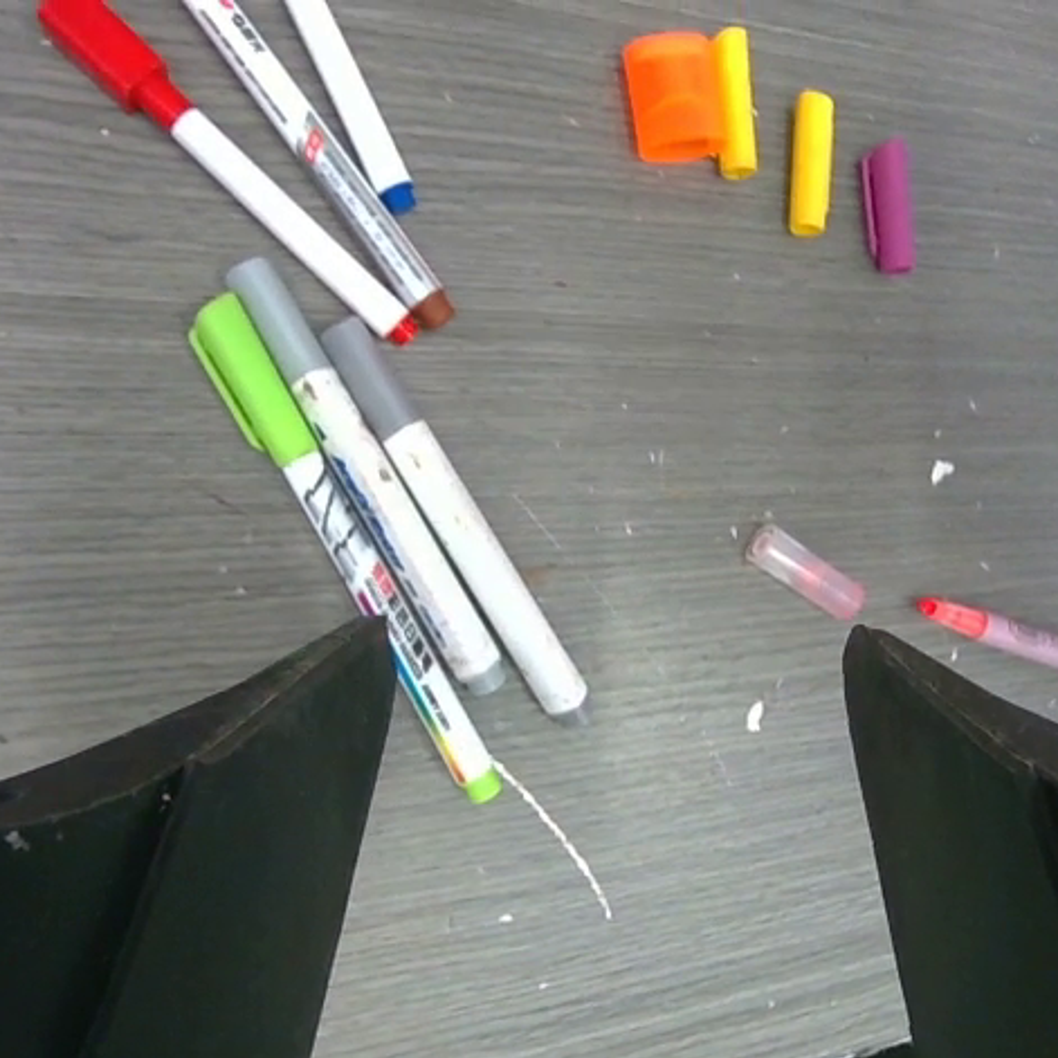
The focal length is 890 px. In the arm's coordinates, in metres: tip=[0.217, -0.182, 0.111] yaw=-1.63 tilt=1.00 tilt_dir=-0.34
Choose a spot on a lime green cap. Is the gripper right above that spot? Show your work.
Lime green cap: at (232, 353)
Going straight down, the gripper lands at: (485, 625)
Offset right in the image ≈ -0.063 m
Offset up in the image ≈ 0.064 m
Image right, in the arm's axes = (cos(yaw), sin(yaw)) = (cos(-1.63), sin(-1.63)) = (-0.059, -0.998)
Image up, in the arm's axes = (-sin(yaw), cos(yaw)) = (0.998, -0.059)
Move = offset right * image right + offset up * image up = -0.063 * (-0.059, -0.998) + 0.064 * (0.998, -0.059) = (0.068, 0.059) m
Target = tip + move = (0.217, -0.182) + (0.068, 0.059) = (0.285, -0.123) m
Length of the move = sqrt(0.068^2 + 0.059^2) = 0.090 m
Lined up (within 0.02 m)? 0.090 >= 0.02, so no
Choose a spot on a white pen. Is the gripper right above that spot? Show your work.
White pen: at (342, 84)
Going straight down, the gripper lands at: (485, 625)
Offset right in the image ≈ -0.040 m
Offset up in the image ≈ 0.136 m
Image right, in the arm's axes = (cos(yaw), sin(yaw)) = (cos(-1.63), sin(-1.63)) = (-0.059, -0.998)
Image up, in the arm's axes = (-sin(yaw), cos(yaw)) = (0.998, -0.059)
Move = offset right * image right + offset up * image up = -0.040 * (-0.059, -0.998) + 0.136 * (0.998, -0.059) = (0.138, 0.032) m
Target = tip + move = (0.217, -0.182) + (0.138, 0.032) = (0.355, -0.150) m
Length of the move = sqrt(0.138^2 + 0.032^2) = 0.142 m
Lined up (within 0.02 m)? 0.142 >= 0.02, so no
